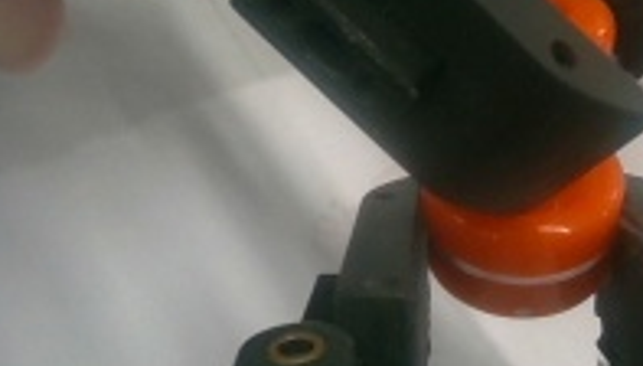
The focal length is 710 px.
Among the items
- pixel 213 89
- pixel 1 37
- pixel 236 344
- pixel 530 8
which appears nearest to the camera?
pixel 530 8

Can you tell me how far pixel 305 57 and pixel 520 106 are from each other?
0.069 ft

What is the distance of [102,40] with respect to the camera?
0.628 feet

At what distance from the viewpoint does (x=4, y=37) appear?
3.42 inches

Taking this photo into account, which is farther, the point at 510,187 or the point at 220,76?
the point at 220,76

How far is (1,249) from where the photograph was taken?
0.515 ft

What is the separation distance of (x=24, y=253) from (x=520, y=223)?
115 mm

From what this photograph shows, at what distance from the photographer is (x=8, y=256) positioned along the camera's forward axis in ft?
0.51

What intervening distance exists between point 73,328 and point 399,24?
106 mm

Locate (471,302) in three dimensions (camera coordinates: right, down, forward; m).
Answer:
(0.018, 0.015, 0.085)

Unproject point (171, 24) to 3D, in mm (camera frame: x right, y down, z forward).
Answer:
(-37, -41, 194)

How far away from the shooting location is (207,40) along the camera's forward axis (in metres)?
0.19

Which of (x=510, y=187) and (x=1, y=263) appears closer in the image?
(x=510, y=187)

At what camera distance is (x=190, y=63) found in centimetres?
18.5

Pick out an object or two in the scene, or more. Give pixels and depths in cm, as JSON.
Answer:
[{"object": "small white paper slip", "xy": [168, 276], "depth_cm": 15.0}]

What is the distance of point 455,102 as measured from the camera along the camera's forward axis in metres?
0.07

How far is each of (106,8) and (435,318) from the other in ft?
0.40

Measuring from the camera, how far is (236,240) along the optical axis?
15.3 centimetres
